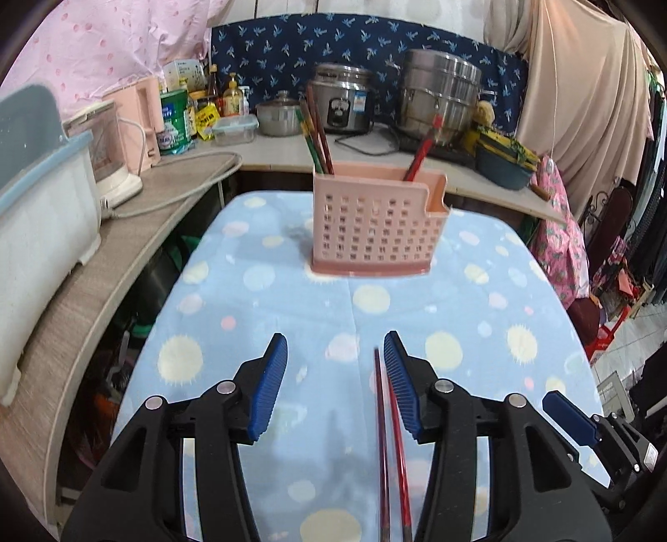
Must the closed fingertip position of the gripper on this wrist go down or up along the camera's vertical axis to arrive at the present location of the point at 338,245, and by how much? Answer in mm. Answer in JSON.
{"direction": "up", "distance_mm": 68}

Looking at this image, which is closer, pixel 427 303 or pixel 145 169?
pixel 427 303

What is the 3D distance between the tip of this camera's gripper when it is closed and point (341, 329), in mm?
174

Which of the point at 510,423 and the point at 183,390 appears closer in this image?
the point at 510,423

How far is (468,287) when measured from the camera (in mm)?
368

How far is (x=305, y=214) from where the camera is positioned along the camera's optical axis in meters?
0.481

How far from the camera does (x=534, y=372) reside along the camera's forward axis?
0.253 metres

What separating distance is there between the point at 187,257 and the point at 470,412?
2.274ft

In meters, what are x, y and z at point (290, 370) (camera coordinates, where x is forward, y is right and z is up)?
(0.257, -0.047, -0.108)

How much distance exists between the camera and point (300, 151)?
649 millimetres

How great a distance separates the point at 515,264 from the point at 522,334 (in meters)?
0.182

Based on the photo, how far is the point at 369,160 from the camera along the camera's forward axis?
0.643 meters

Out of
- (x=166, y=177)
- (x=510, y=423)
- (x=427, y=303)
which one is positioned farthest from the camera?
(x=166, y=177)

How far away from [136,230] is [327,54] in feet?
3.280

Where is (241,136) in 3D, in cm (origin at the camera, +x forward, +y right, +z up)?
(66.6, -28.3, 40.6)

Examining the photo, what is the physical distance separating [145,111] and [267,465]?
2.321ft

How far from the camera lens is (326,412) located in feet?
0.746

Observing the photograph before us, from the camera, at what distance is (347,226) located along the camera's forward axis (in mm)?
315

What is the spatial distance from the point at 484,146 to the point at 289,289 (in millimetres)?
754

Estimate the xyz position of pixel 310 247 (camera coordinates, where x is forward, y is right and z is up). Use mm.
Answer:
(410, -38, 38)

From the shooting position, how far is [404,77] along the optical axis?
632 millimetres

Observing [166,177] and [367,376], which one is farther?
[166,177]

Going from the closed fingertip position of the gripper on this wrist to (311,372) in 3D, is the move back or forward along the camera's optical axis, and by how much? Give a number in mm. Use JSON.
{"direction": "forward", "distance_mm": 128}

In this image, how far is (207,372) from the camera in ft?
0.794

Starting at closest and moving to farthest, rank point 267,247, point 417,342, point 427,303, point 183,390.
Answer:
point 183,390 < point 417,342 < point 427,303 < point 267,247

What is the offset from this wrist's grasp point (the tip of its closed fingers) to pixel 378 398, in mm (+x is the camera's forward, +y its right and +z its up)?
(110, 46, -99)

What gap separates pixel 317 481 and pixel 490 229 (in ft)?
1.909
